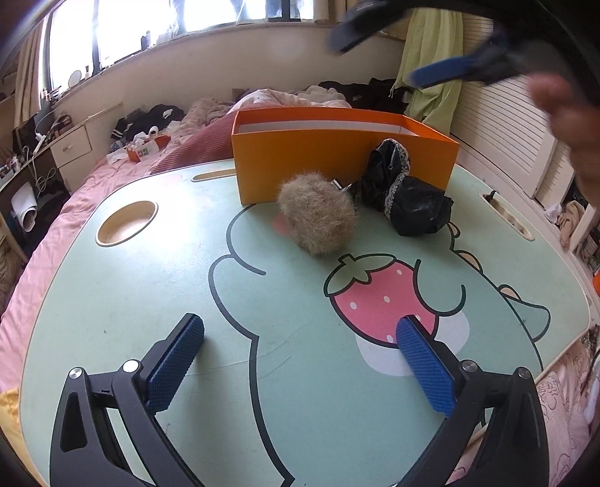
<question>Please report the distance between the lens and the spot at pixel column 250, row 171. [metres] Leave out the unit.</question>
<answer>0.178</answer>
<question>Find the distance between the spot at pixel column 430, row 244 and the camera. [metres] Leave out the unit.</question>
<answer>0.169</answer>
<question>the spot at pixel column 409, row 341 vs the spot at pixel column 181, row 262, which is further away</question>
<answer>spot at pixel column 181, row 262</answer>
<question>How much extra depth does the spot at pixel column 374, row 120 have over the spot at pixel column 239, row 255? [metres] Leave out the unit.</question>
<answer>0.122</answer>
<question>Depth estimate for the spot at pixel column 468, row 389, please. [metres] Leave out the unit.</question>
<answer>0.048</answer>
